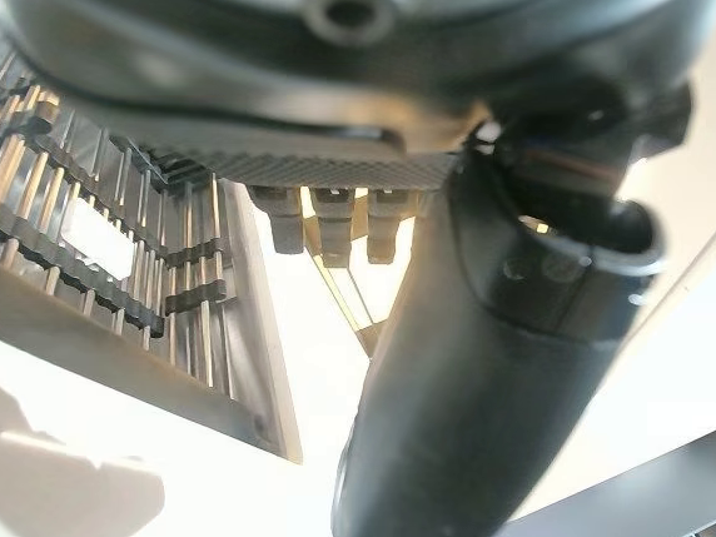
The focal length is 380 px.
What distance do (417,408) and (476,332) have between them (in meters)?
0.019

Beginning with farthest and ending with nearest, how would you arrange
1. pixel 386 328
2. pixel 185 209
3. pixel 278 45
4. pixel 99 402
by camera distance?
pixel 185 209
pixel 99 402
pixel 386 328
pixel 278 45

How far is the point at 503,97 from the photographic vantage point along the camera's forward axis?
51 mm

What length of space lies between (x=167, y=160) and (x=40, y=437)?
43.7 centimetres

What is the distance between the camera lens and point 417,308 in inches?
2.43

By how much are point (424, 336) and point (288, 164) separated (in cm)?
4.2

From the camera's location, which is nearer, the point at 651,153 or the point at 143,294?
the point at 651,153

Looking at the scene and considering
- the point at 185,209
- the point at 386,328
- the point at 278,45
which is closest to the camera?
the point at 278,45

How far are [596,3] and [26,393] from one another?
13.3 cm

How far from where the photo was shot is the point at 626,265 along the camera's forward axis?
49mm

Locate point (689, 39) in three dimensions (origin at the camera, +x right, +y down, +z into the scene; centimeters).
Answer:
(4.2, -2.9, 4.7)

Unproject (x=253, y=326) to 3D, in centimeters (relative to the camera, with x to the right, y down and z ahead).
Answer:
(-9.1, 5.1, 33.4)

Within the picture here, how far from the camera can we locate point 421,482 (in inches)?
2.76

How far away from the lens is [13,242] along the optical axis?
23.6 cm

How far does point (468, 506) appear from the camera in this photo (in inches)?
2.73

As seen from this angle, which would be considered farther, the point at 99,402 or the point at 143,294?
the point at 143,294

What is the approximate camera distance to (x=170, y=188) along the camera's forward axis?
0.470 metres

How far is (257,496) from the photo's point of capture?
188 mm

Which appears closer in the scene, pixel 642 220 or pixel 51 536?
pixel 642 220

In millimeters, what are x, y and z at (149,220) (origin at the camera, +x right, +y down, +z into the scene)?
(-212, -47, 407)

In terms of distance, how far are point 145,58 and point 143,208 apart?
0.411 metres

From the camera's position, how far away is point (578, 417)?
60 millimetres

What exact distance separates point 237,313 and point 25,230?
0.149 m
